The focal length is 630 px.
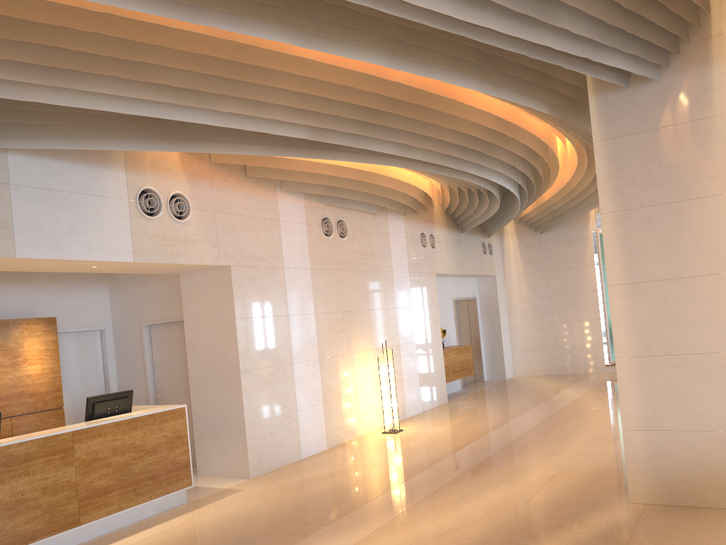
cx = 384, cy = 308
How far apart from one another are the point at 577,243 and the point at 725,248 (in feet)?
34.4

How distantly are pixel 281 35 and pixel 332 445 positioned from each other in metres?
6.44

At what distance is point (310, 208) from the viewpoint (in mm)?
9197

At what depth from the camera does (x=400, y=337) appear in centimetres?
1118

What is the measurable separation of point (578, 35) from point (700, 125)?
1360 mm

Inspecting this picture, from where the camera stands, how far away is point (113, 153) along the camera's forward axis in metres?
6.37

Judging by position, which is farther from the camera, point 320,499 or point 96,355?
point 96,355

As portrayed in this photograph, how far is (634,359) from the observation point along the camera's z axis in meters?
5.35

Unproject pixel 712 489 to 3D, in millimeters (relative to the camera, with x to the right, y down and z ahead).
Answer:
(2647, 1458, 5084)

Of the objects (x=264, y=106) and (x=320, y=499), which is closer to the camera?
(x=264, y=106)

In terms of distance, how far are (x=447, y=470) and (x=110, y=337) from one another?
5.27 meters

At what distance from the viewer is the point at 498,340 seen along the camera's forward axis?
618 inches

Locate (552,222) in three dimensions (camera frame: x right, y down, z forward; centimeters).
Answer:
(383, -197, 1436)

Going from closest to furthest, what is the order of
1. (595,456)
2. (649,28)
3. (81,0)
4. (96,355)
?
(81,0) < (649,28) < (595,456) < (96,355)

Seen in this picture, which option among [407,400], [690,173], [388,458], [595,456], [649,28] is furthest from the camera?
[407,400]

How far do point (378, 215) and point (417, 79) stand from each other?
4.99 meters

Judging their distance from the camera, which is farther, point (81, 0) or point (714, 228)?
point (714, 228)

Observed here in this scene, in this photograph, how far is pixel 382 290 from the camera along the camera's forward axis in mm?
10768

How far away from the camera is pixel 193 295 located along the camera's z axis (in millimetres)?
8002

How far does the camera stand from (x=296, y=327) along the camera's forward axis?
8644 mm

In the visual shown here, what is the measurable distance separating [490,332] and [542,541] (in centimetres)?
1121

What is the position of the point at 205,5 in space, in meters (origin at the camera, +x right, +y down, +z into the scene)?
(-0.99, -1.68, 3.48)

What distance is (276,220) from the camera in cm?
850
